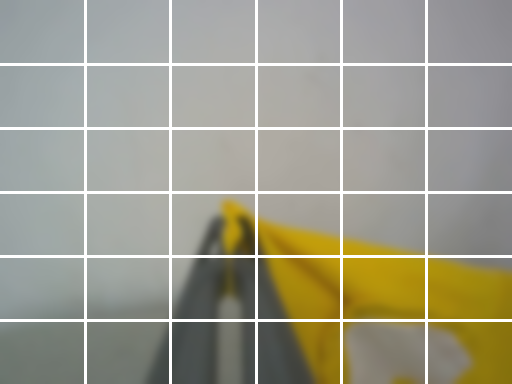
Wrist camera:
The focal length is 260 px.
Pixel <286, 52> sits 13.3 inches from the camera.
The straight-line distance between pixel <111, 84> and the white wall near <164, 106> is 2.9 inches.
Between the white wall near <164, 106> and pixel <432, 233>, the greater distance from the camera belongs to pixel <432, 233>.
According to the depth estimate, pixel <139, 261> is 17.2 inches from the camera.
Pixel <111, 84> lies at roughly 12.8 inches from the camera.
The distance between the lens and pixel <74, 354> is 12.0 inches.
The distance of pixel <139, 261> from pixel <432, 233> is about 21.6 inches.
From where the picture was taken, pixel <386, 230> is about 20.1 inches away.
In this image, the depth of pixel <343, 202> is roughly 18.6 inches.
